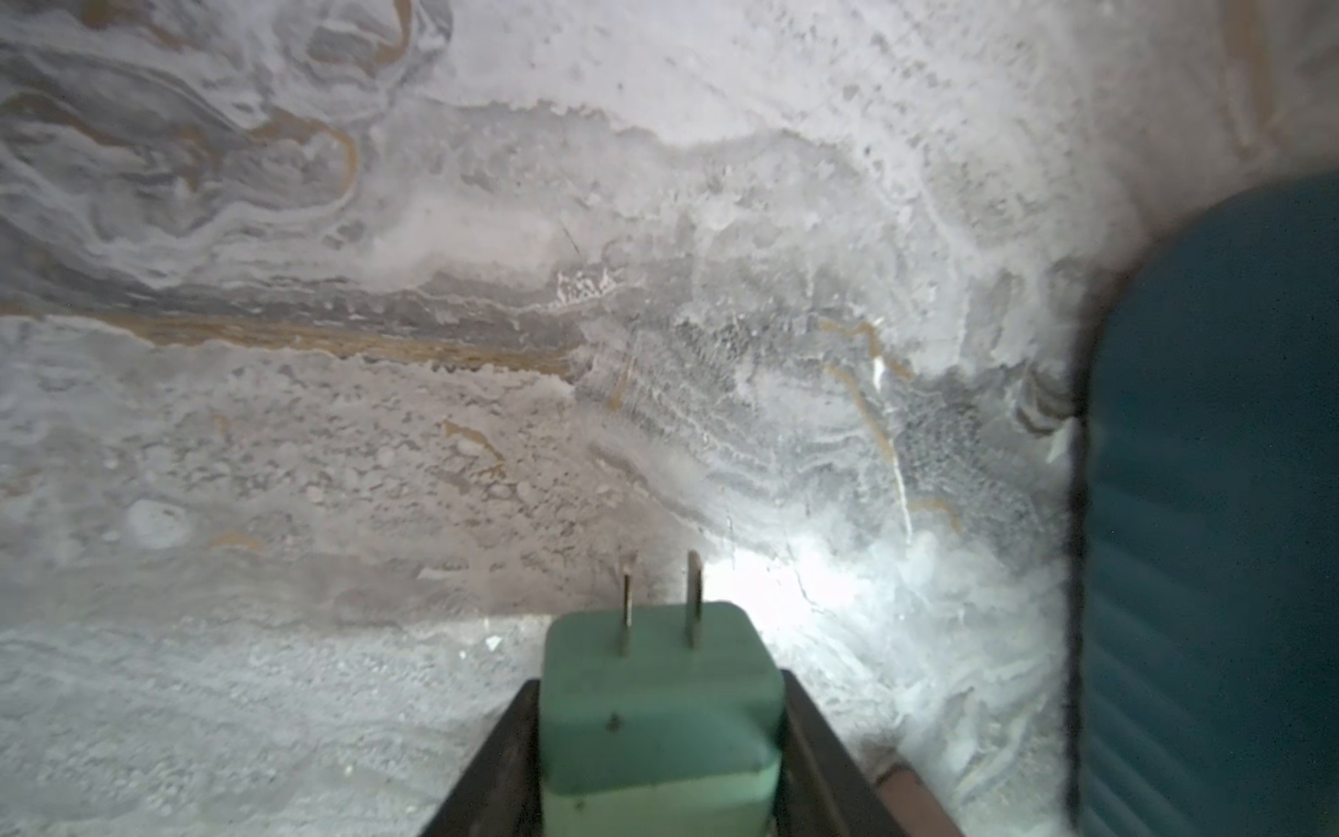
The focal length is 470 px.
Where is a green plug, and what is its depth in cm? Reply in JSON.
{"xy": [662, 695], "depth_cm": 7.4}
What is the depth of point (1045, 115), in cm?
10.6
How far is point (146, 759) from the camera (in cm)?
10.3
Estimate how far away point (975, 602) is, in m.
0.14
